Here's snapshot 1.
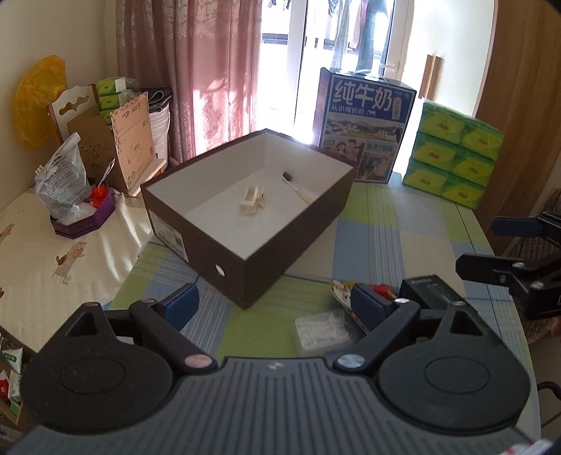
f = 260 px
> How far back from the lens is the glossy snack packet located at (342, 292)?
Roughly 392 mm.
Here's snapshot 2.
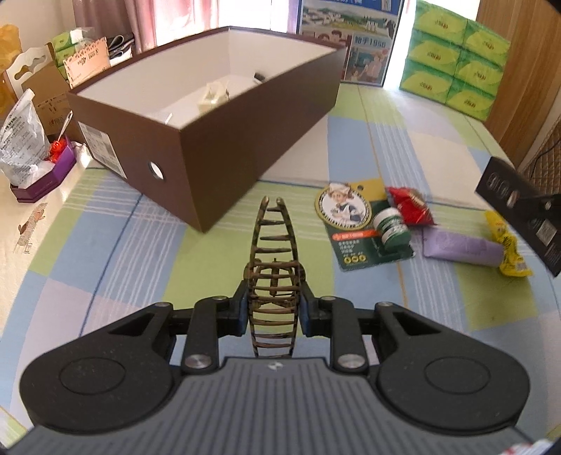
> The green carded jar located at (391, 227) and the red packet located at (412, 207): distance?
Roughly 54 mm.
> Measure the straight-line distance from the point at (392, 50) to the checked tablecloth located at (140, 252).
Roughly 621 mm.
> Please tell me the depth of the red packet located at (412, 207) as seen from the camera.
Roughly 273 mm.
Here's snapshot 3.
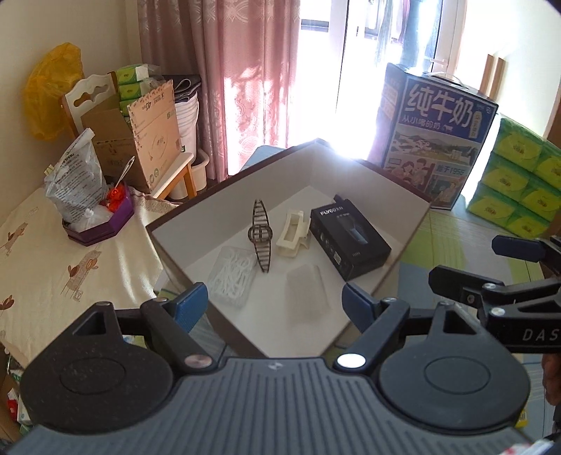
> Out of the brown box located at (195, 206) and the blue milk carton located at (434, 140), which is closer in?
The brown box.
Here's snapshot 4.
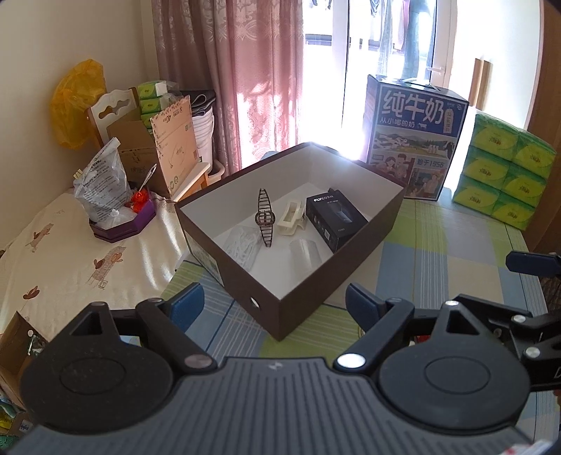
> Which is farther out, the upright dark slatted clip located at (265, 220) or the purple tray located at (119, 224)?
The purple tray.
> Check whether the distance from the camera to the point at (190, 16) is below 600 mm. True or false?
False.
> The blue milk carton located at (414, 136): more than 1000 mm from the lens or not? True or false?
False.
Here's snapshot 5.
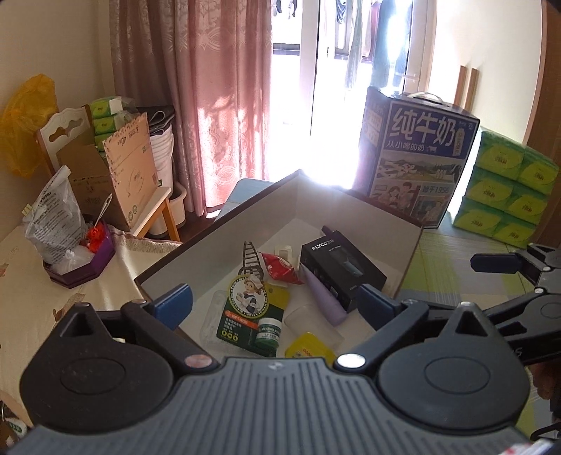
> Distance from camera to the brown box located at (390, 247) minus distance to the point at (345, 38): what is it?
Roughly -921 mm.
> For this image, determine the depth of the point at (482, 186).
Roughly 476 mm.
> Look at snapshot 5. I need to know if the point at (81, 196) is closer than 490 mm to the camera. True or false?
False.
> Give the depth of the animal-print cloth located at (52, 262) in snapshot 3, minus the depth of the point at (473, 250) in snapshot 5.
205 mm.
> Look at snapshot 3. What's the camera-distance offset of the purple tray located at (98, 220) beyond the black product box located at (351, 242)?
Roughly 383 mm.
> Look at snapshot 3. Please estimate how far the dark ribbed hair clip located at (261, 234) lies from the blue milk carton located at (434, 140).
Roughly 369 mm.
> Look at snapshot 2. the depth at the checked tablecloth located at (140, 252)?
Roughly 239 mm.
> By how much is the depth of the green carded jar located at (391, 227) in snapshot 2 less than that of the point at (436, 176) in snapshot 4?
313 mm.
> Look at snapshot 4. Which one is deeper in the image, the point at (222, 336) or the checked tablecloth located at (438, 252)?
The checked tablecloth located at (438, 252).
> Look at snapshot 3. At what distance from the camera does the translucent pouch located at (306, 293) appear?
Roughly 379 mm.
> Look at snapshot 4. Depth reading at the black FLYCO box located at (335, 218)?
Roughly 492 mm.
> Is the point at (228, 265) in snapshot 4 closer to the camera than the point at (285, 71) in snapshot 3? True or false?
True.
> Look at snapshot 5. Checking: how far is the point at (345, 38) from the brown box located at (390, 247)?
Roughly 1581 mm.
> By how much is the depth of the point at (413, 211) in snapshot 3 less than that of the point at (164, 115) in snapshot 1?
987 mm.
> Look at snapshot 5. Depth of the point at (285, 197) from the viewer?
Roughly 486 mm.
